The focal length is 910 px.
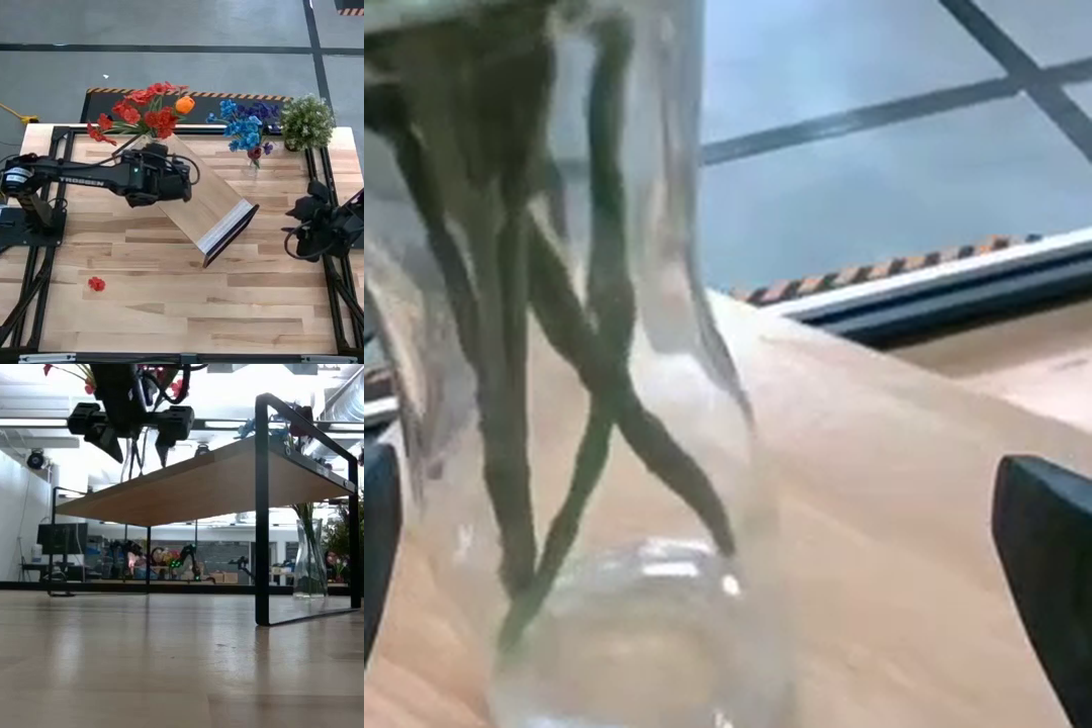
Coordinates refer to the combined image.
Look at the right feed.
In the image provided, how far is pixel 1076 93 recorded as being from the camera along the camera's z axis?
1.986 metres

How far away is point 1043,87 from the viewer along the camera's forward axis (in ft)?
6.572

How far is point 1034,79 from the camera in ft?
6.655

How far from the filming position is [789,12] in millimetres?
2287

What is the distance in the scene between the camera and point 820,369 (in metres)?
0.216

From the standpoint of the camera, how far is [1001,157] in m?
1.858

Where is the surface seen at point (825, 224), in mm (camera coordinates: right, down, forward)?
(181, -268, 1753)

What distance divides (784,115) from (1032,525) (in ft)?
6.476

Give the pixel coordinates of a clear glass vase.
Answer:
[566,392]

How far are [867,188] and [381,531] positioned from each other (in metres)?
1.785

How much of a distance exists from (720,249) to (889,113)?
54.8 centimetres

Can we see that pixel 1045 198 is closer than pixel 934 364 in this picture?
No

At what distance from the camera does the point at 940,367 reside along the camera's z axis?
1.348 feet

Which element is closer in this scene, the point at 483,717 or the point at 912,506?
the point at 483,717

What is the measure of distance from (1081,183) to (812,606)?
5.861ft

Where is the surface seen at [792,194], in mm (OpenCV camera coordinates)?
(123, -340, 1816)

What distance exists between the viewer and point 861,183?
1.831 m

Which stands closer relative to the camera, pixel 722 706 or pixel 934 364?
pixel 722 706
